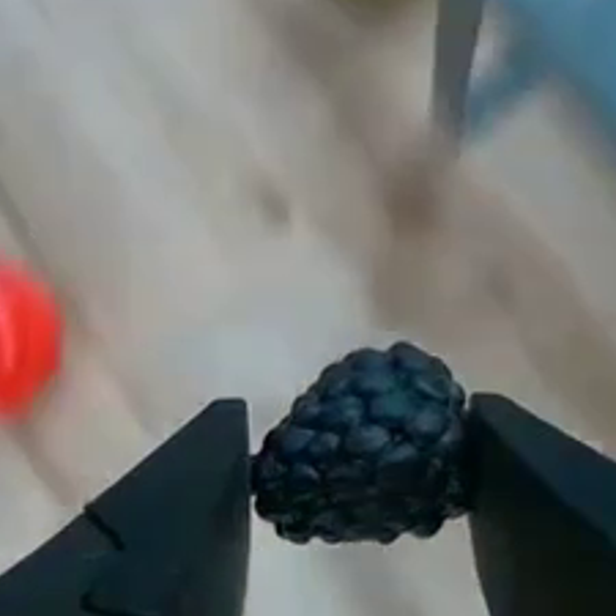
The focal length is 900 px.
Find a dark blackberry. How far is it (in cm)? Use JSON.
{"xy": [360, 475], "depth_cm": 10.0}
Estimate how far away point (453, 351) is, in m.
0.30
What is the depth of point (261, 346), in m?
0.31
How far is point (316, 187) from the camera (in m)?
0.32
